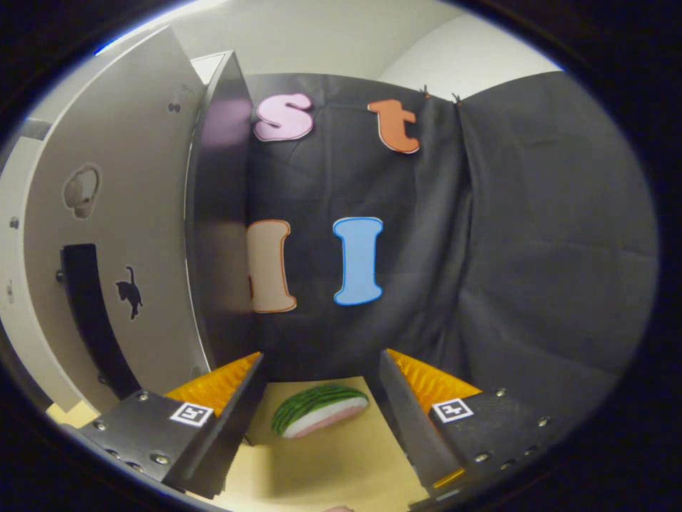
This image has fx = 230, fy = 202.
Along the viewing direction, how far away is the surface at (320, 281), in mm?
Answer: It's about 694 mm away.
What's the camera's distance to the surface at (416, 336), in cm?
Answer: Somewhere near 80.6 cm.
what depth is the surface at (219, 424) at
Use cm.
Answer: 5.7 cm.
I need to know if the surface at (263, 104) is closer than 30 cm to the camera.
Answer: no
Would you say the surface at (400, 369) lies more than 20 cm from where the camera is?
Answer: no
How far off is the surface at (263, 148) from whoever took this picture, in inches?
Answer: Close to 23.3 in.
